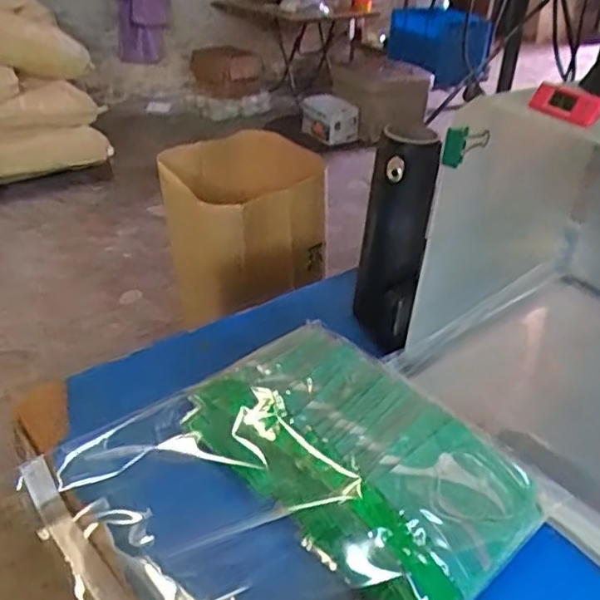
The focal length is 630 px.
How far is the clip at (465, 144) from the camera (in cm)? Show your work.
Edges: (443, 146), (486, 146)
Physical size ≈ 3.7 cm
Size in the image = 486 - 443 = 43 px
Distance = focal length × physical size / size in the image = 630 × 3.7 / 43 = 54.2 cm
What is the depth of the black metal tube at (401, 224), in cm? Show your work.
Edges: (417, 126), (380, 349)
Physical size ≈ 22.0 cm
Size in the image = √((417 - 380)² + (349 - 126)²) = 226 px
Distance = focal length × physical size / size in the image = 630 × 22.0 / 226 = 61.3 cm
